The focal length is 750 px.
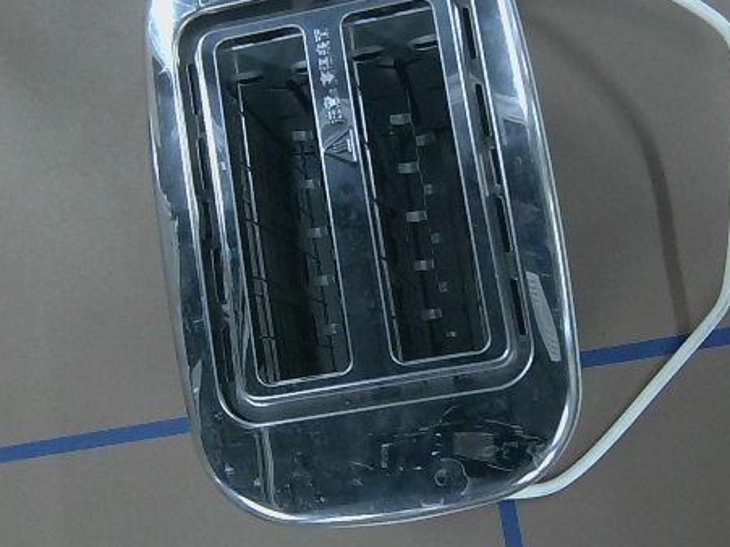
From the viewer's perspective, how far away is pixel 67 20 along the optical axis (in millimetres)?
530

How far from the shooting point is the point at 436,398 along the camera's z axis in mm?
274

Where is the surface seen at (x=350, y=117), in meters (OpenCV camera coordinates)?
(-0.006, -0.061, 0.297)

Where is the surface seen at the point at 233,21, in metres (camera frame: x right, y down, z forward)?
(-0.054, -0.104, 0.317)

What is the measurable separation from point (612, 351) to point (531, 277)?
190 mm

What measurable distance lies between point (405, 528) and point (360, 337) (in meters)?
0.211

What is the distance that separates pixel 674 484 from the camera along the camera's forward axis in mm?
423

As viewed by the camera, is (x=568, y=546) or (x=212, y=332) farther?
(x=568, y=546)

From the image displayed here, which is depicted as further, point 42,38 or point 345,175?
point 42,38

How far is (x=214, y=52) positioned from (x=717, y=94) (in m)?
0.306

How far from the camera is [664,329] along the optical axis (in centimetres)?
43.5

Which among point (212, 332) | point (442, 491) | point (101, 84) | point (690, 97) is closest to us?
point (442, 491)

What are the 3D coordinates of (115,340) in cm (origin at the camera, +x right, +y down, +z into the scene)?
(-16.1, 4.4, 49.3)

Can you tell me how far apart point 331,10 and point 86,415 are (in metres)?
0.315

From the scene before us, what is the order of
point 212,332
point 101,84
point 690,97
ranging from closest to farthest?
point 212,332 < point 690,97 < point 101,84

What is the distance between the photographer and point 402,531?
446mm

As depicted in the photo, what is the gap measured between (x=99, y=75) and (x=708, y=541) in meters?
0.483

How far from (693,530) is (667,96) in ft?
0.846

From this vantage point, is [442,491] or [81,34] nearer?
[442,491]

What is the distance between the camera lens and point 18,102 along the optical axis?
0.528m

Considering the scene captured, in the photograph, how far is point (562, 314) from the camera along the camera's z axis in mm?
272

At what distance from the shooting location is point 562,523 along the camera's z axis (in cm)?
43.0

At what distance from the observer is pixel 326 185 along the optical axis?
294mm
